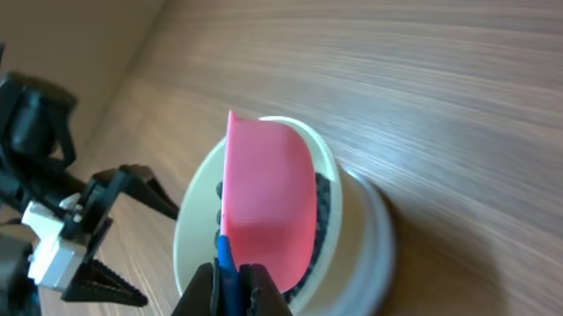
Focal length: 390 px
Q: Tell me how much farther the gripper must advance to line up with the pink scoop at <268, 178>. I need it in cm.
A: 4 centimetres
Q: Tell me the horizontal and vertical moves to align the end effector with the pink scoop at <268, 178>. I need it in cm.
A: right by 1 centimetre, up by 0 centimetres
